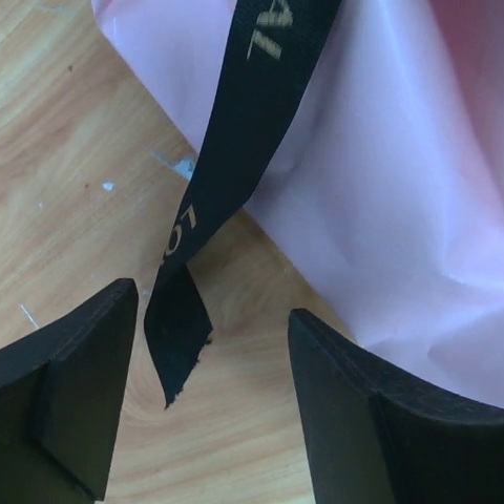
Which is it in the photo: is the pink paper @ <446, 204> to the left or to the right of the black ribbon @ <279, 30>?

Right

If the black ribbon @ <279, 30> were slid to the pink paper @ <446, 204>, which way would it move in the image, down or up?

Down

